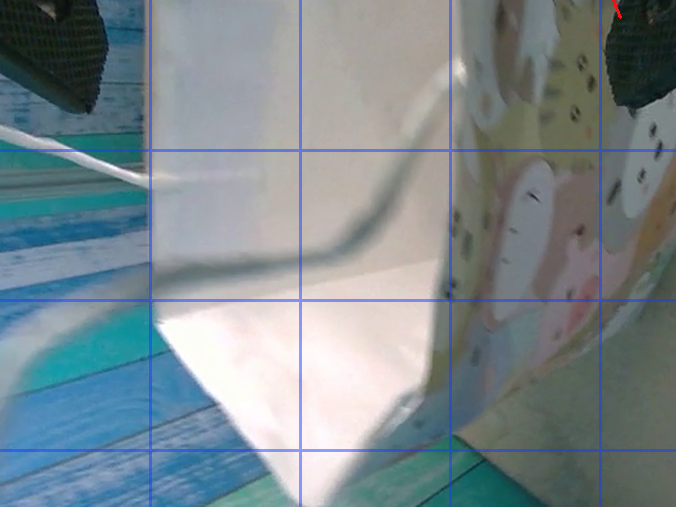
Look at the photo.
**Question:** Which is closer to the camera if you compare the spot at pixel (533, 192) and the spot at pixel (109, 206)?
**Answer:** the spot at pixel (533, 192)

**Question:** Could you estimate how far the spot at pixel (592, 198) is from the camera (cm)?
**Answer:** 18.9 centimeters

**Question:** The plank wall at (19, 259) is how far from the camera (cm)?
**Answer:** 70.1 centimeters

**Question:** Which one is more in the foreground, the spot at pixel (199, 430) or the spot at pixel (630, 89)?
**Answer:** the spot at pixel (630, 89)

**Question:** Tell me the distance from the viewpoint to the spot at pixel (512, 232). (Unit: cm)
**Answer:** 16.1 centimeters

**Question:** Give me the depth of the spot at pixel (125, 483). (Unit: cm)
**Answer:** 42.4 centimeters

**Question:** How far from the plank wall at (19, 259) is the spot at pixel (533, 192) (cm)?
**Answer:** 70.1 centimeters

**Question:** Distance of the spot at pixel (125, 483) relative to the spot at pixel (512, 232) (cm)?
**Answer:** 38.4 centimeters

